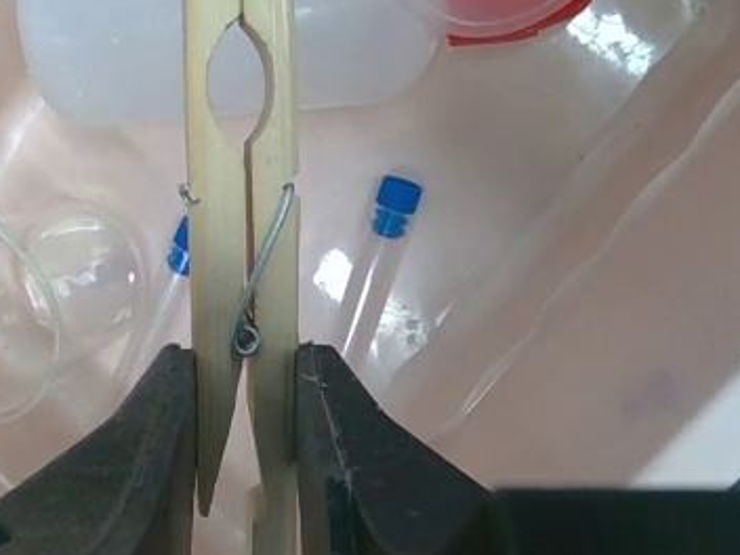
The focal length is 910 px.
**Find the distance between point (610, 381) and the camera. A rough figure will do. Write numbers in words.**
Eighteen centimetres

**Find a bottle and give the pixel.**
(122, 22)

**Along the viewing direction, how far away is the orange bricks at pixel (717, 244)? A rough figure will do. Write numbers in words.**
Orange bricks not visible

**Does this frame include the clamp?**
Yes

